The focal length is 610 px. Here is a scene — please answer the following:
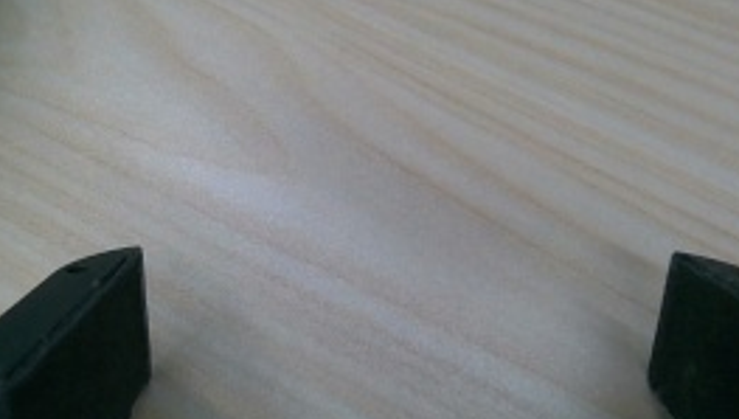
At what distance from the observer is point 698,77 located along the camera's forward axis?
14.0cm

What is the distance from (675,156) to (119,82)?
0.119 metres

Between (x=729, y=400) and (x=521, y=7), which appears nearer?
(x=729, y=400)

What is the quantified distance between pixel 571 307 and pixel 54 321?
0.084 metres

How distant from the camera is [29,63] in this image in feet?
0.441

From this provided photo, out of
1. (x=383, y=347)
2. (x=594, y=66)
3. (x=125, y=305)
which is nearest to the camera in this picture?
(x=125, y=305)

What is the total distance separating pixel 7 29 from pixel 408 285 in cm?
11.1

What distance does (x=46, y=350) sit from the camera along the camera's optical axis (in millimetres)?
58

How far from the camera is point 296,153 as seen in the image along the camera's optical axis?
0.125m

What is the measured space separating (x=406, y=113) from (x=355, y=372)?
5.7 centimetres

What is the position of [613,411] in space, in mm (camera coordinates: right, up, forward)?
(40, -33, 101)

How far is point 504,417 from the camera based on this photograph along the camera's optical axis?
0.328 ft

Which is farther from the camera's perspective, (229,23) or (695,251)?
(229,23)

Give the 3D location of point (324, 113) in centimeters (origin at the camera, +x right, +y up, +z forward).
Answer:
(-1.0, 2.0, 13.0)

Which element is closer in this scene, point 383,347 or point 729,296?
point 729,296

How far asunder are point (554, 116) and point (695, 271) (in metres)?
0.057

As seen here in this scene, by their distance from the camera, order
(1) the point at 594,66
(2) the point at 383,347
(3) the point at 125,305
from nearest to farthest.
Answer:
(3) the point at 125,305 < (2) the point at 383,347 < (1) the point at 594,66

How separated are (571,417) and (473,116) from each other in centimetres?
6.3

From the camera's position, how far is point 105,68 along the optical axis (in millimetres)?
134

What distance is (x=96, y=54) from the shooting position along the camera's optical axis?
136mm

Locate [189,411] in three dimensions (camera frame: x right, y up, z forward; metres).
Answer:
(-0.030, -0.033, 0.098)

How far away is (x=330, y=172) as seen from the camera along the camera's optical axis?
4.83 inches

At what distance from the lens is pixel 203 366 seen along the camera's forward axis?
0.102m
